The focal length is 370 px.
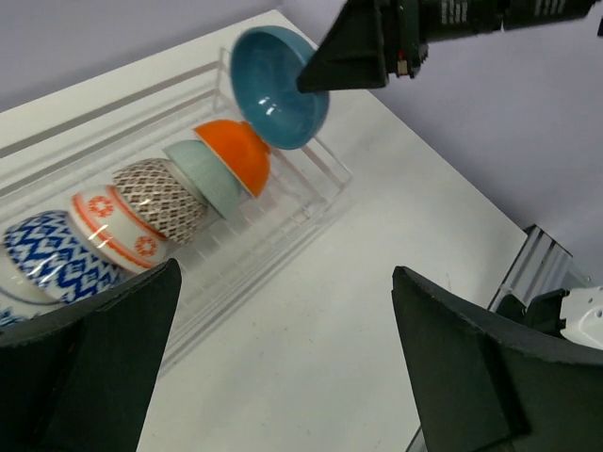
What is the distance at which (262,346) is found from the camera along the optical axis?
1.544 feet

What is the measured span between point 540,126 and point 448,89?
6.66 inches

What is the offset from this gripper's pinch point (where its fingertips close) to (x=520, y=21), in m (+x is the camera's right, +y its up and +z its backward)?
(0.156, 0.159, -0.099)

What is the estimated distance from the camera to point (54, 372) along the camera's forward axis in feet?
0.244

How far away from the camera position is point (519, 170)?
681 millimetres

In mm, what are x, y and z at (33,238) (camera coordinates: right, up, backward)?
(-233, -9, -318)

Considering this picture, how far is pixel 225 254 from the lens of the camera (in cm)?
50.9

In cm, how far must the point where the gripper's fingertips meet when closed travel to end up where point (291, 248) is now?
39.7

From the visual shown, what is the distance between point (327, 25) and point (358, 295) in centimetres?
56.7

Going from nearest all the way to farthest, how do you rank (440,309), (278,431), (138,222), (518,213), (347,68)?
(440,309)
(347,68)
(138,222)
(278,431)
(518,213)

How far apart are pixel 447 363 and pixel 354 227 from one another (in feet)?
1.663

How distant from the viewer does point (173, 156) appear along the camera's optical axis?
398mm

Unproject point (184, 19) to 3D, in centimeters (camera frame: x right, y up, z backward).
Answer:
(-20.3, 36.6, -63.9)

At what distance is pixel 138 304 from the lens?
0.111 meters

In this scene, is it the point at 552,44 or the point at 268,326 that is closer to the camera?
the point at 268,326

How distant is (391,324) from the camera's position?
0.537 metres

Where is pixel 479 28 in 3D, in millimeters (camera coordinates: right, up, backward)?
(127, 142, -259)

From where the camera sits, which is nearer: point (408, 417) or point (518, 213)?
point (408, 417)

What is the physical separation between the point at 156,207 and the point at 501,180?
642mm

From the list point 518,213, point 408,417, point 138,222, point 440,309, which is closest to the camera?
point 440,309

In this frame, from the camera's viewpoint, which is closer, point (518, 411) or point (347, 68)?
point (518, 411)

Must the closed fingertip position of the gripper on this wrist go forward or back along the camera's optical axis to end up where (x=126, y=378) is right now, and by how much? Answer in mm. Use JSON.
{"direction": "back", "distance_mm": 45}

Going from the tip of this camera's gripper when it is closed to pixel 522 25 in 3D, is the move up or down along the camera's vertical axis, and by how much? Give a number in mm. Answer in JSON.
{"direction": "up", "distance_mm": 157}

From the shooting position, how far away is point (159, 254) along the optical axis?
387 millimetres

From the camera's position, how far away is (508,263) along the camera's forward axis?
26.02 inches

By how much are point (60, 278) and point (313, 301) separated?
0.308m

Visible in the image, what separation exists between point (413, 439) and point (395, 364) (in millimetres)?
93
